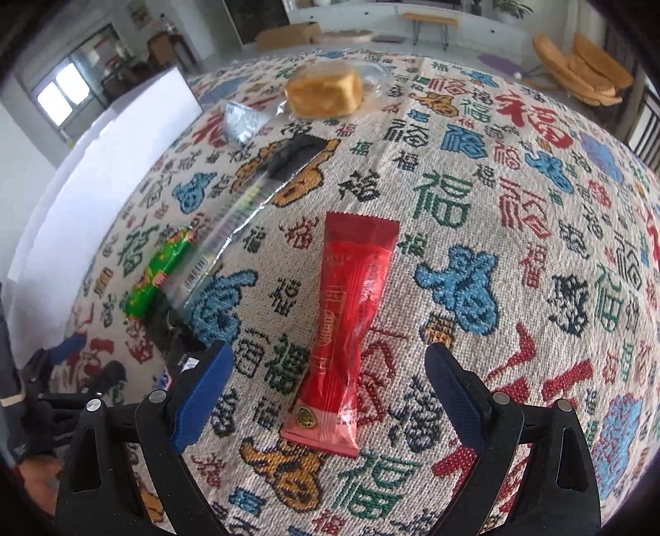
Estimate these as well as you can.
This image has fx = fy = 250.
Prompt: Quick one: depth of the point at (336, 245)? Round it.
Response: 14 cm.

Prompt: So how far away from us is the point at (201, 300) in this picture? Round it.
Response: 17 cm.

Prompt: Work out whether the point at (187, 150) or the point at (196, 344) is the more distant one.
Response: The point at (187, 150).

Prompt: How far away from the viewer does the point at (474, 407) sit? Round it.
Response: 6 cm.

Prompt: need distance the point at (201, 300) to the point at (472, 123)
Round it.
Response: 30 cm.

